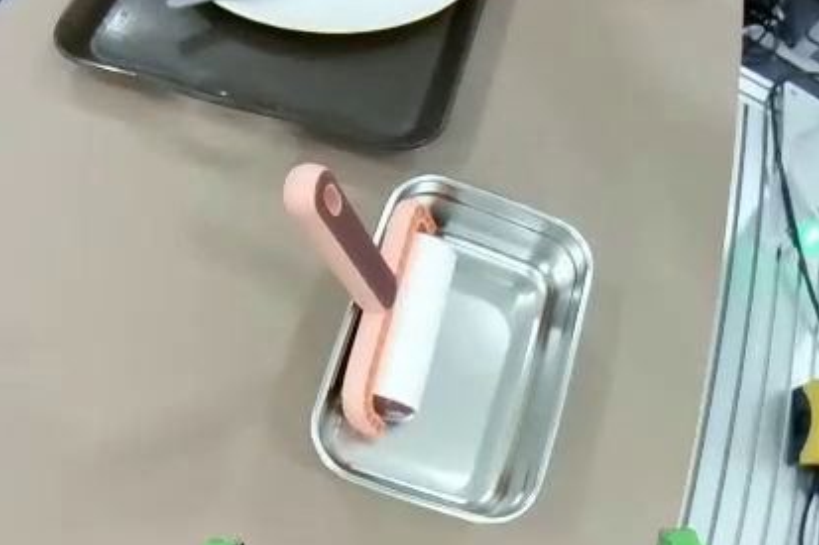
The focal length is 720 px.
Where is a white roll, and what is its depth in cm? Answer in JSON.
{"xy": [431, 268], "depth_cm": 40.3}
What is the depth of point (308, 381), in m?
0.421
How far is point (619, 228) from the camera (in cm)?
49.6
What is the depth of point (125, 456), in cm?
38.6
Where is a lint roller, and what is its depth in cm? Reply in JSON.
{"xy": [395, 282], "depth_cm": 38.1}
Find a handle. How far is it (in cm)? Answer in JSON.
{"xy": [316, 199], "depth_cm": 28.4}
